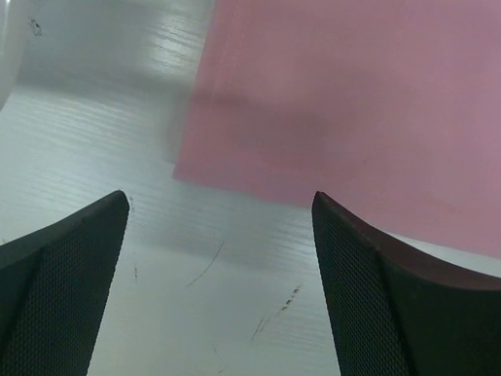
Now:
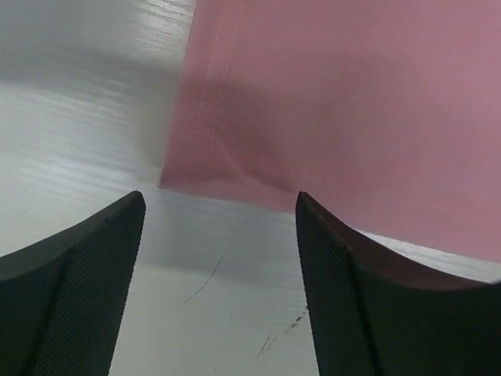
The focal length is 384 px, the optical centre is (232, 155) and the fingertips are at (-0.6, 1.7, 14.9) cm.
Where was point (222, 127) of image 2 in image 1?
[227, 129]
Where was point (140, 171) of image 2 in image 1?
[158, 166]
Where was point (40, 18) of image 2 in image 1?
[85, 41]
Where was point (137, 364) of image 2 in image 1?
[143, 343]
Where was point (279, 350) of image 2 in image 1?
[271, 332]
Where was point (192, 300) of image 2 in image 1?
[195, 282]
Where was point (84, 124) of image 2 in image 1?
[114, 126]
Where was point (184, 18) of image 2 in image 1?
[197, 43]
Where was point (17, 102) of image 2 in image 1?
[61, 108]
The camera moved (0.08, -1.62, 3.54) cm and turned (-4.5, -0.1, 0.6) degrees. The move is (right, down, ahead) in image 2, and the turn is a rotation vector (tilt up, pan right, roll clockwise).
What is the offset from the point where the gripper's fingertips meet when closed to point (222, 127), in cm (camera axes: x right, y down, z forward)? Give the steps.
Same point in image 1: (227, 129)
Lens distortion: small
With the camera's turn undone = (227, 129) rotated by (4.5, 0.1, -0.6) degrees = (227, 99)
Disparity in y = 99 - 127 = -28 px
Pixels from centre = 99 - 155 = -56 px
Depth = (focal length * move down - pixels from centre * move ahead) / disparity = (384 * (-1.62) - (-56) * 3.54) / (-28) = (-622.08 - (-198.24)) / (-28) = -423.84 / (-28) = 15.1 cm
Right of the camera = (x - centre x) * depth / focal length = (222 - 232) * 15.1 / 384 = -0.4 cm
Down from the camera = (y - centre y) * depth / focal length = (127 - 155) * 15.1 / 384 = -1.1 cm
From the fingertips = (right, down, depth) - fingertips = (-0.4, -1.1, 15.1) - (-0.6, 1.7, 14.9) = (0.2, -2.8, 0.2) cm
If I closed now, would that point be between the fingertips? no
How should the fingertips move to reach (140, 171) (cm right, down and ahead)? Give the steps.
Same point in image 1: (158, 166)
Lens distortion: small
With the camera's turn undone = (158, 166) rotated by (4.5, 0.1, -0.6) degrees = (159, 137)
Disparity in y = 137 - 171 = -34 px
Pixels from centre = 137 - 155 = -18 px
Depth = (focal length * move down - pixels from centre * move ahead) / disparity = (384 * (-1.62) - (-18) * 3.54) / (-34) = (-622.08 - (-63.72)) / (-34) = -558.36 / (-34) = 16.4 cm
Right of the camera = (x - centre x) * depth / focal length = (140 - 232) * 16.4 / 384 = -3.9 cm
Down from the camera = (y - centre y) * depth / focal length = (171 - 155) * 16.4 / 384 = 0.7 cm
From the fingertips = (right, down, depth) - fingertips = (-3.9, 0.7, 16.4) - (-0.6, 1.7, 14.9) = (-3.3, -1.0, 1.5) cm
If I closed now, would that point be between the fingertips? no
